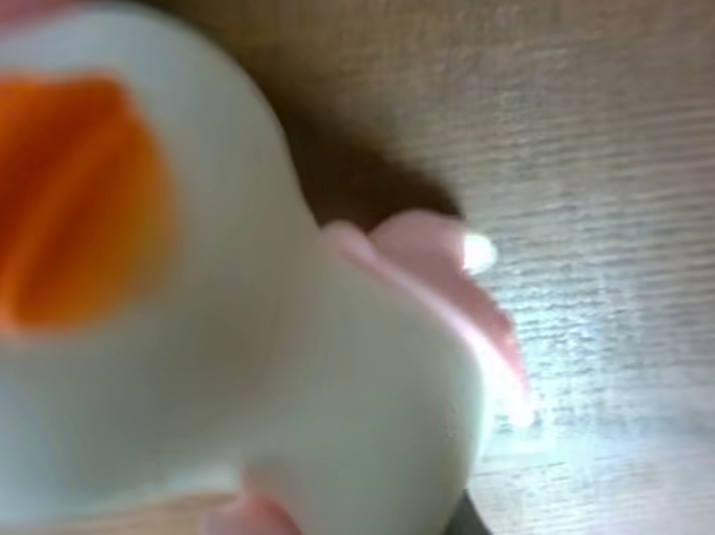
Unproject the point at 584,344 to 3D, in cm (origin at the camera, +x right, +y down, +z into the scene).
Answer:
(4.9, 1.7, 11.4)

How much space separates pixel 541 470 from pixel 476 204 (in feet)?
0.244

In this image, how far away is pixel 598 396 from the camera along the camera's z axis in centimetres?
12.1

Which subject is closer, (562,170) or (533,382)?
(562,170)

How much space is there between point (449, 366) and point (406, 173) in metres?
0.035

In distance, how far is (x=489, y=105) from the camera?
0.294 ft

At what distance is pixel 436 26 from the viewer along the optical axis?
0.083 m

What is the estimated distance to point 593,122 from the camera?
93mm

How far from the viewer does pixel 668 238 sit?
4.12 inches

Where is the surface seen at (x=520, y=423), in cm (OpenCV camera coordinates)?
(3.8, 3.7, 12.2)

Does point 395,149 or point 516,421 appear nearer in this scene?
point 395,149

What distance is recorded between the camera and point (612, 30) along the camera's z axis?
0.283 ft

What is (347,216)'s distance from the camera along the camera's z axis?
0.096 m

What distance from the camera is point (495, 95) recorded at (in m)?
0.089

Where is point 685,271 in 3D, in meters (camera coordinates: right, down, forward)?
(0.068, 0.001, 0.108)

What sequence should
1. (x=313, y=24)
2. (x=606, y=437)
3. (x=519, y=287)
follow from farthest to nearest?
(x=606, y=437) → (x=519, y=287) → (x=313, y=24)

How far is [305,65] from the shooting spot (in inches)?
3.30

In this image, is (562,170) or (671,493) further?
(671,493)

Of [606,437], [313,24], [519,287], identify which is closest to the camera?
[313,24]

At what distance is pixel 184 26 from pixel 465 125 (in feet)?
0.162

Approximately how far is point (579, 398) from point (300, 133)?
0.286 feet

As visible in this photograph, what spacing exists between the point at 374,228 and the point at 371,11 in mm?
37
